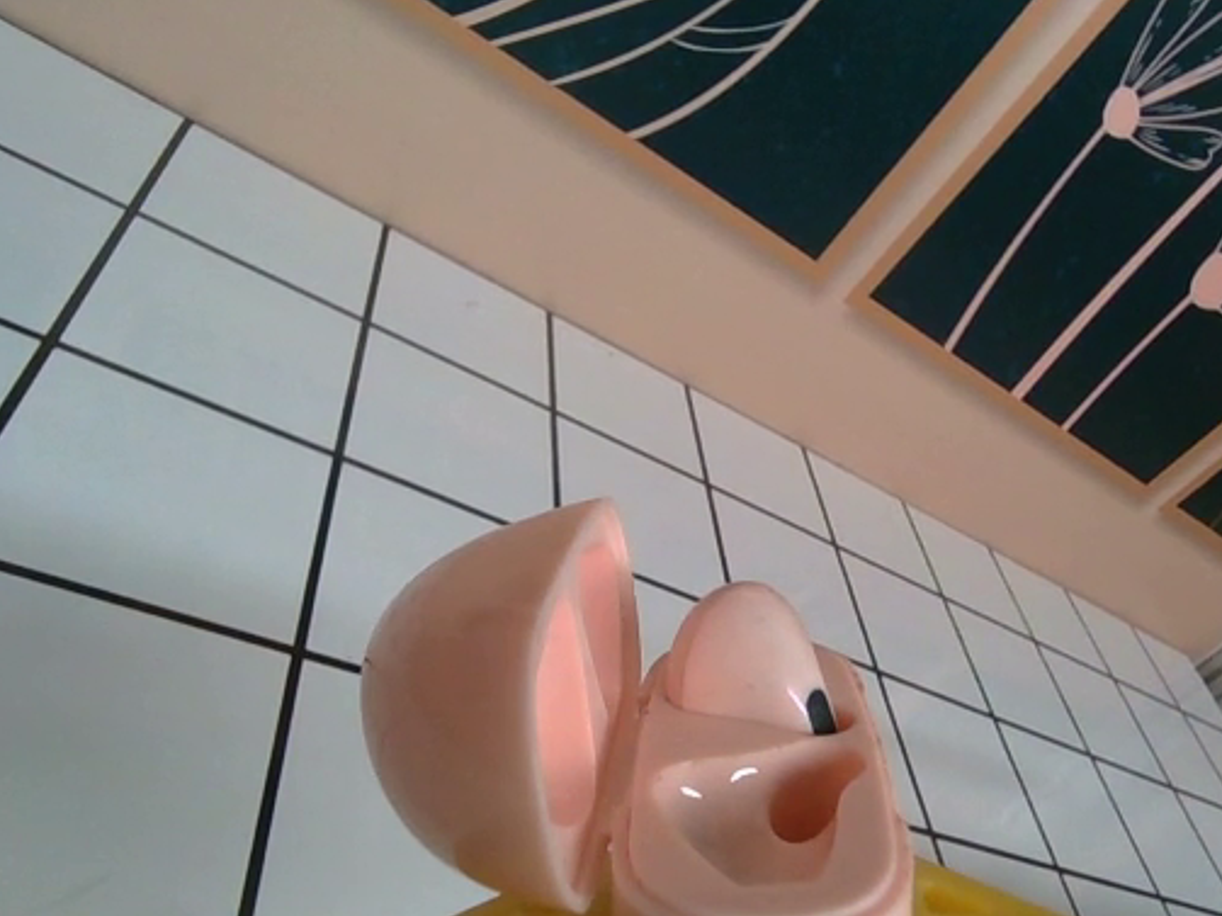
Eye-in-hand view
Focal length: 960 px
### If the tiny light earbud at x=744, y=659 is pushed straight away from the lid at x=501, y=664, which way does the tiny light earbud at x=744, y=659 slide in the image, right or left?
Right.

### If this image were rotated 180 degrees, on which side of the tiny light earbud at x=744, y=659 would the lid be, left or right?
Right.

